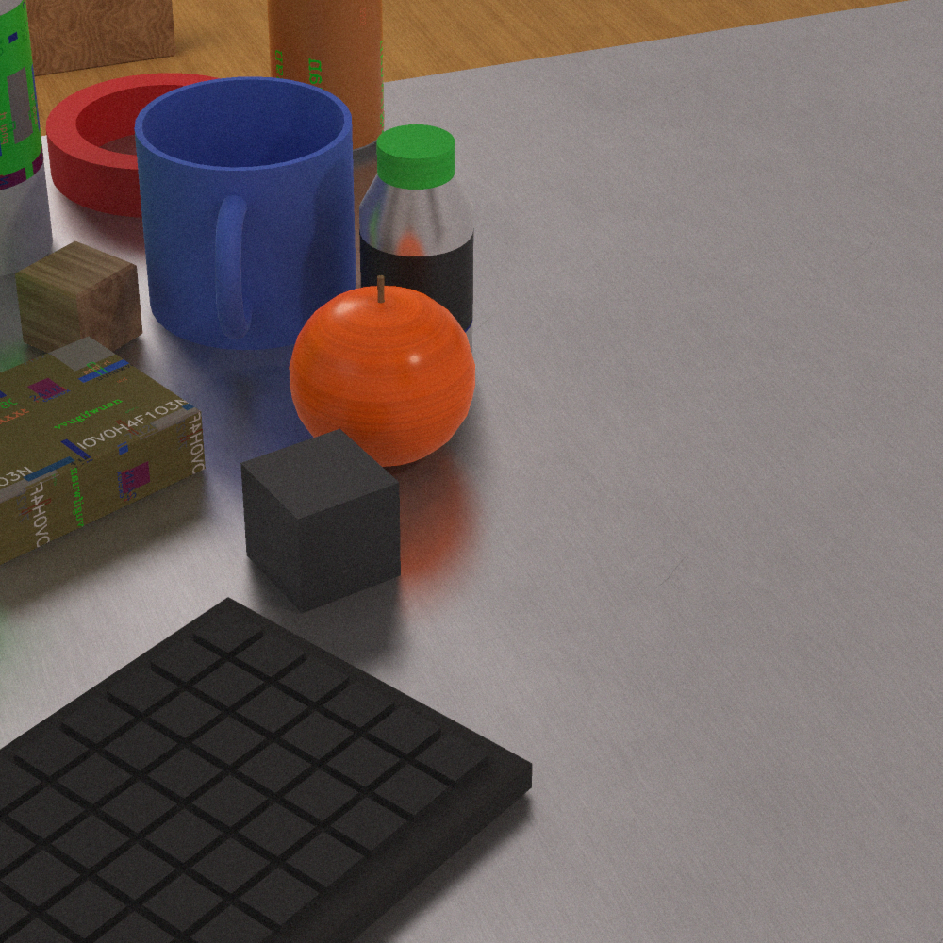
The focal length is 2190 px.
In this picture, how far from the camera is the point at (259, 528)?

0.759 meters

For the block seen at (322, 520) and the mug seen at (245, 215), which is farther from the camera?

the mug

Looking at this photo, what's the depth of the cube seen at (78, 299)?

0.861 meters

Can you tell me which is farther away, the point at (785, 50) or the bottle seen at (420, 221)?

the point at (785, 50)

